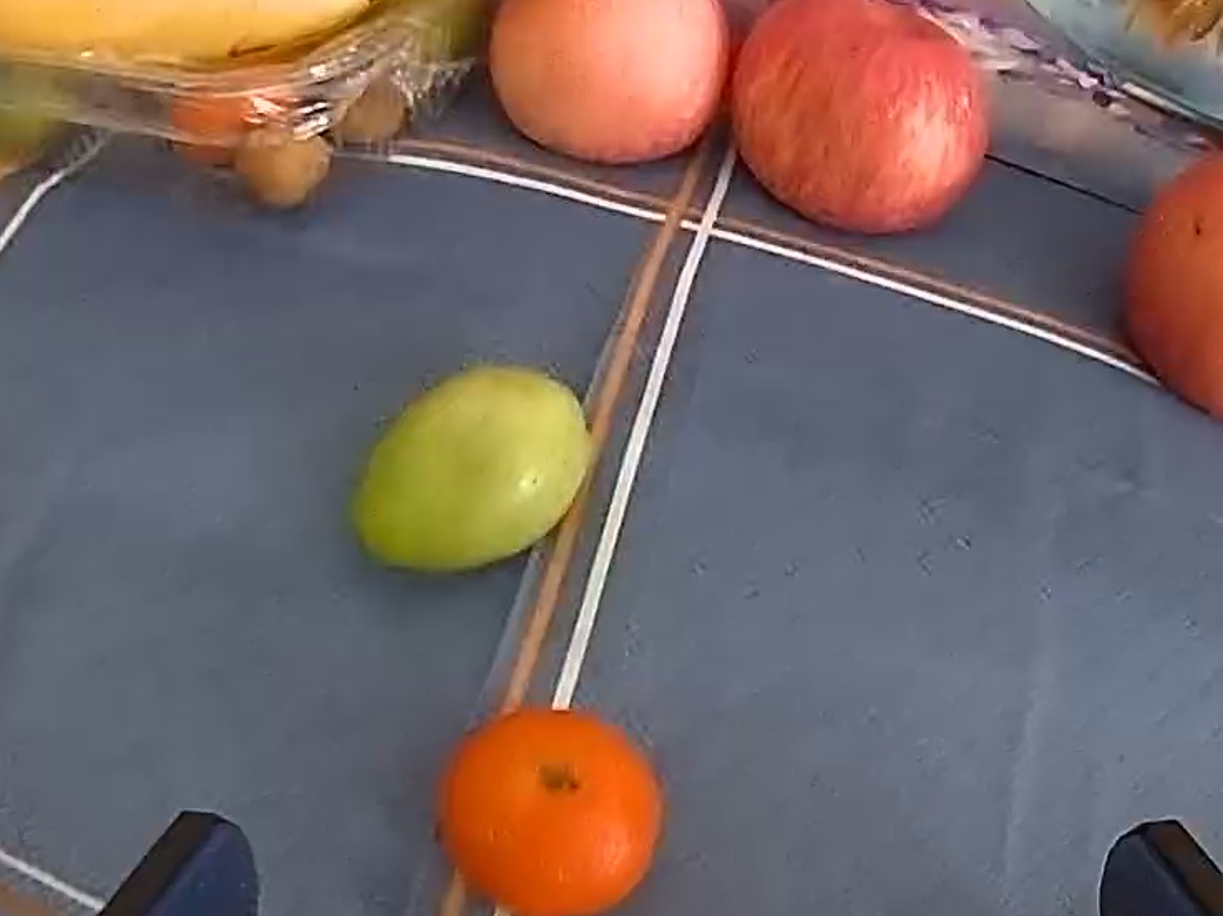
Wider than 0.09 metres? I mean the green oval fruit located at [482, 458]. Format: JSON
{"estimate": false}
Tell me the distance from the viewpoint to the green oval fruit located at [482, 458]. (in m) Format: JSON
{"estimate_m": 0.204}
